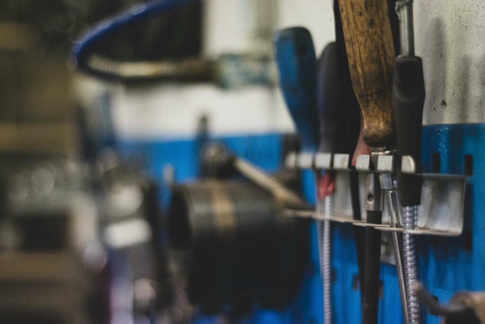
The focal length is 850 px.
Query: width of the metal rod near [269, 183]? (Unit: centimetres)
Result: 1.5
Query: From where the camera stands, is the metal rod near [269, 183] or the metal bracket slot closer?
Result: metal bracket slot
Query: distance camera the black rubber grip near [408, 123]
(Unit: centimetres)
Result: 61.7
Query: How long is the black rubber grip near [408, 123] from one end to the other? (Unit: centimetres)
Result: 10.8
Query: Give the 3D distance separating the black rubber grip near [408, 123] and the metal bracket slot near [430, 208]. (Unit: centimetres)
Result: 8.5
